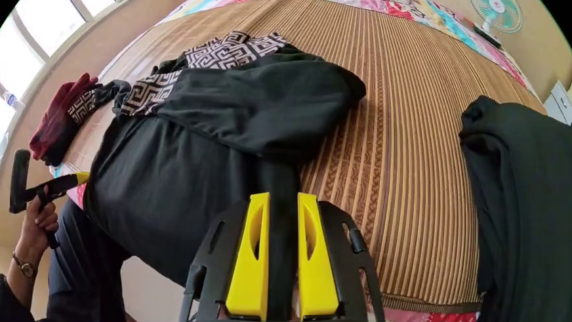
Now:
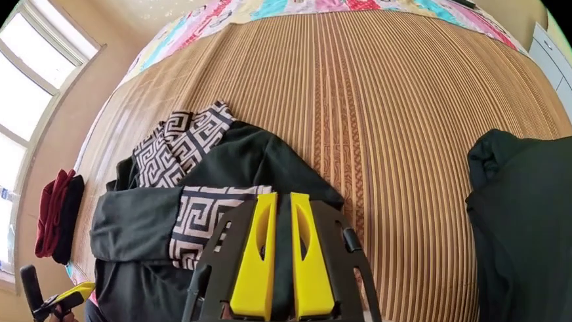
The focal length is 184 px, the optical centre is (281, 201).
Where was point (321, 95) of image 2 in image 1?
[356, 47]
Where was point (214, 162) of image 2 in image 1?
[269, 60]
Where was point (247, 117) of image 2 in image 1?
[298, 46]
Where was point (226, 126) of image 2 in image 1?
[282, 45]
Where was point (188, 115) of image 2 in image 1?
[246, 35]
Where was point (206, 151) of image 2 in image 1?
[262, 55]
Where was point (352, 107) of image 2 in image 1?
[378, 58]
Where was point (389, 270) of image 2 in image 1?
[404, 144]
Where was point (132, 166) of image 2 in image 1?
[176, 64]
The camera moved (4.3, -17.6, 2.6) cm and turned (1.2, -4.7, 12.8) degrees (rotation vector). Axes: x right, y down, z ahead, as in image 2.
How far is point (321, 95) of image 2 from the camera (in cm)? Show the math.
In image 1: (356, 47)
Lens distortion: too large to triangulate
Depth by eye ≈ 25.3 cm
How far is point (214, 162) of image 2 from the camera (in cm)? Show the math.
In image 1: (269, 60)
Lens distortion: too large to triangulate
Depth by eye ≈ 24.9 cm
